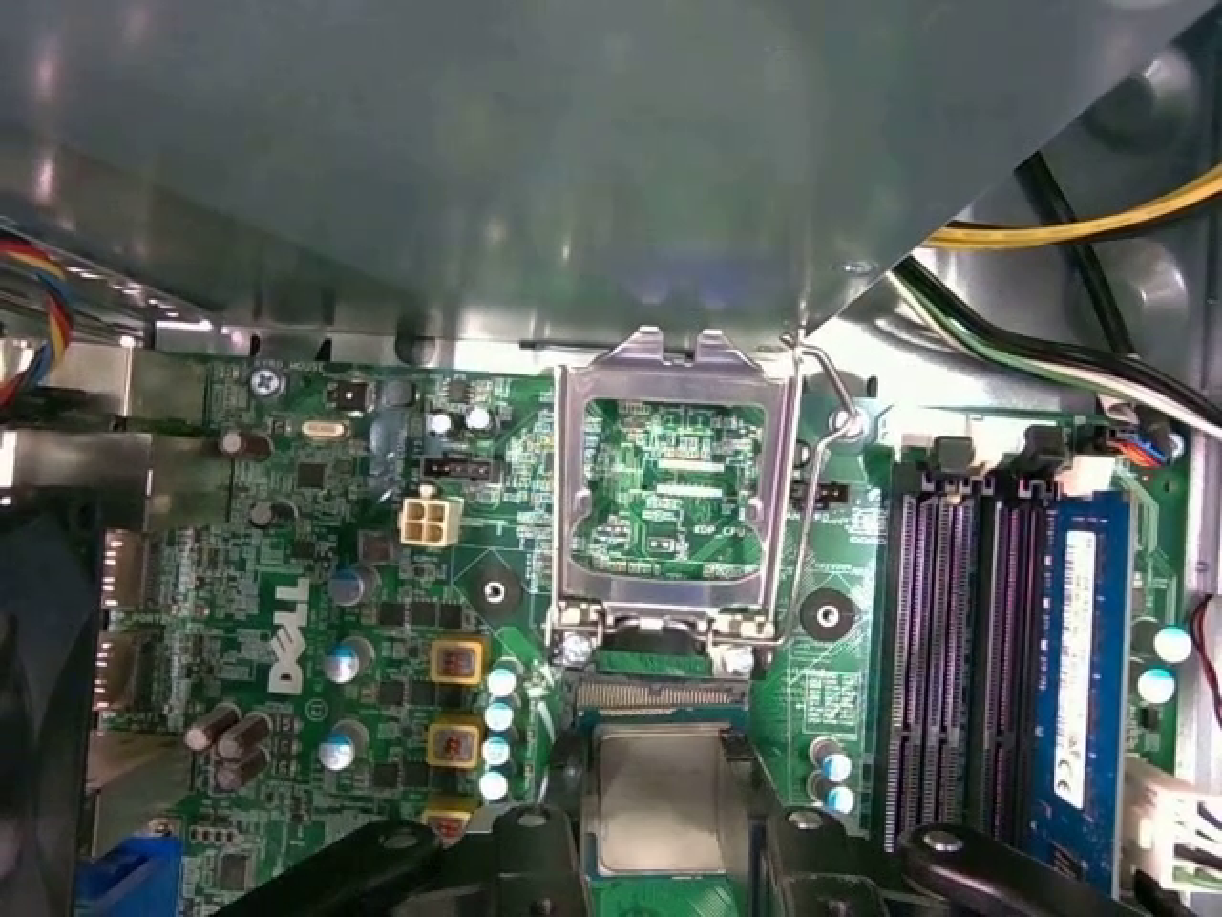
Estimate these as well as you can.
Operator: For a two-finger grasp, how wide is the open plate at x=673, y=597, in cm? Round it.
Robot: Roughly 5 cm
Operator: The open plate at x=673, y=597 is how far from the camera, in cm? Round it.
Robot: Roughly 17 cm
